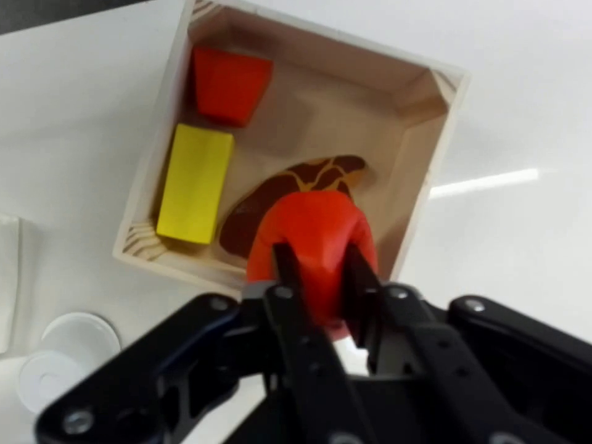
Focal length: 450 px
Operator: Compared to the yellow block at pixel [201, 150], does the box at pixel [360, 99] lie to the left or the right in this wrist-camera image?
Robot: right
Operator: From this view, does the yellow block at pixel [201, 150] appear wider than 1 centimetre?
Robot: yes
